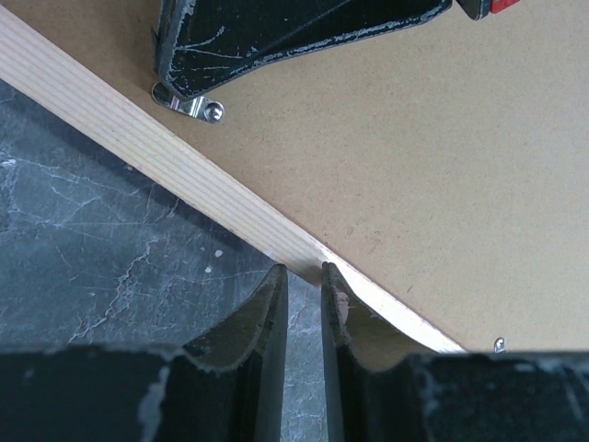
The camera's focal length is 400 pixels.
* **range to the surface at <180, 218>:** 147 mm.
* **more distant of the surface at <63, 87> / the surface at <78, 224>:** The surface at <78, 224>.
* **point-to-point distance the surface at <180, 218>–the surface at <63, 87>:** 56 mm.
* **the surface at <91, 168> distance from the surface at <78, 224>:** 19 mm.
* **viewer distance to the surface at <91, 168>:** 133 mm.
